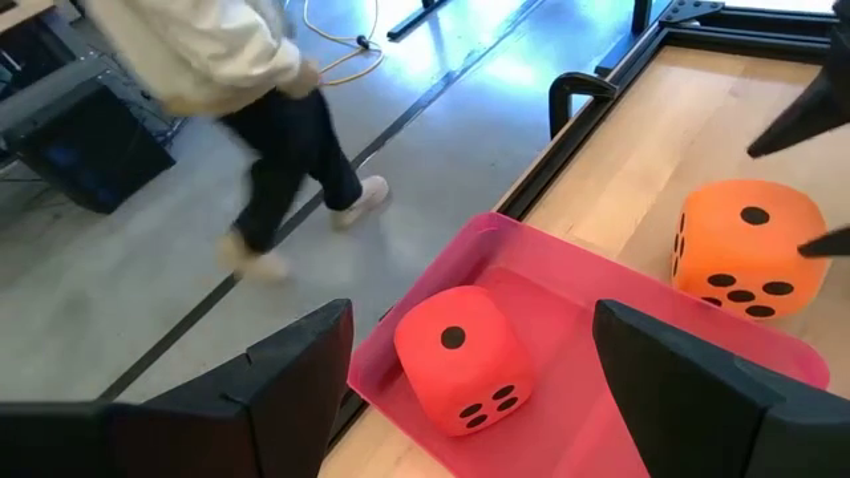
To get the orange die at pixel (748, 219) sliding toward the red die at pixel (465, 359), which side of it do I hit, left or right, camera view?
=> right
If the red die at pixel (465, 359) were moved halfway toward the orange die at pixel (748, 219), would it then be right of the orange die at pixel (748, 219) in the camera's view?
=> no
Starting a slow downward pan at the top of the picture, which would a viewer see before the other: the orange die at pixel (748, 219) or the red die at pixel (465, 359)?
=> the orange die
